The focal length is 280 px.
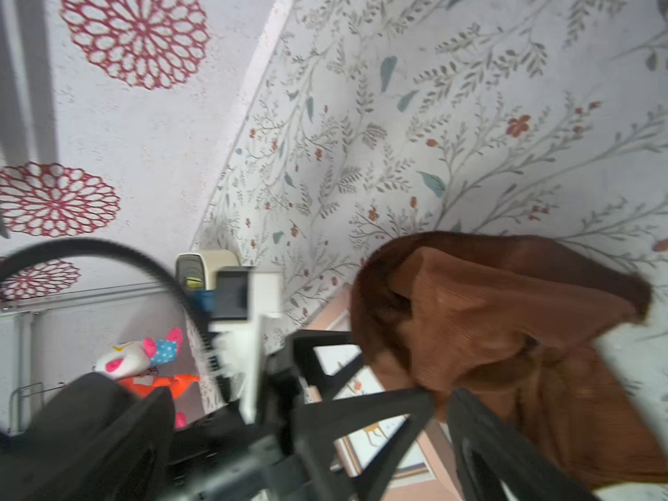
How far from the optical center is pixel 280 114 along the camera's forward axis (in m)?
0.410

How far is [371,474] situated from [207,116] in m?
0.549

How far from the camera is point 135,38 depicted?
358 millimetres

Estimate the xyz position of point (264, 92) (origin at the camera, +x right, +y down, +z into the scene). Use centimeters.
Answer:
(-11.4, -23.6, 43.8)

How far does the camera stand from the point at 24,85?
33.7cm

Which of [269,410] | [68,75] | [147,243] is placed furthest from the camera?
[147,243]

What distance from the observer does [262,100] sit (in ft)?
1.449

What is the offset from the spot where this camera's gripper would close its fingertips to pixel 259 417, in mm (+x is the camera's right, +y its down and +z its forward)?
(-39, 47, 76)

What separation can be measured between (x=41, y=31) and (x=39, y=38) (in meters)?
0.010

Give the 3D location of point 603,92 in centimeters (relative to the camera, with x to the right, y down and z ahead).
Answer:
(16.0, -8.8, 18.1)

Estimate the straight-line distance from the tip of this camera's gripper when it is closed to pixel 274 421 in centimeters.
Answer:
8.7

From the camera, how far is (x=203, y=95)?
0.465 meters

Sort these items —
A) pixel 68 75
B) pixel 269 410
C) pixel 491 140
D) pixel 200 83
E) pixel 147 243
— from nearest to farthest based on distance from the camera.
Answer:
1. pixel 269 410
2. pixel 491 140
3. pixel 68 75
4. pixel 200 83
5. pixel 147 243

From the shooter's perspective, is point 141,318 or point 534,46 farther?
point 141,318

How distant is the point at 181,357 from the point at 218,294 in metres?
0.768

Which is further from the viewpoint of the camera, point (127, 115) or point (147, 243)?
point (147, 243)

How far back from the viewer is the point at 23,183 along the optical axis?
0.437 meters

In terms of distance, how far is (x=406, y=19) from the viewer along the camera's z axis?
261mm

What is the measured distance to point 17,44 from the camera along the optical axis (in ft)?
1.000

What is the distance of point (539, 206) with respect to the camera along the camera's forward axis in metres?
0.207

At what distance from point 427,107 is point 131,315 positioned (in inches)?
37.55

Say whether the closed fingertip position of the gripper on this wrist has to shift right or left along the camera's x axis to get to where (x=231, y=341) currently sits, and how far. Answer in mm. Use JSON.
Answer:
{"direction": "left", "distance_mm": 61}

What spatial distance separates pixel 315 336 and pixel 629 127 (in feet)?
0.791

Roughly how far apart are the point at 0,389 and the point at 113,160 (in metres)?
0.595

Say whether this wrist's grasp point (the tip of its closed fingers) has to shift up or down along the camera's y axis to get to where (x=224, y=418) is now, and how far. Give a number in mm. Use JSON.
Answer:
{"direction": "down", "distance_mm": 53}

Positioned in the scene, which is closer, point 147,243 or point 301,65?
point 301,65

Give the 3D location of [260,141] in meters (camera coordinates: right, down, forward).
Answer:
(-0.125, -0.169, 0.456)
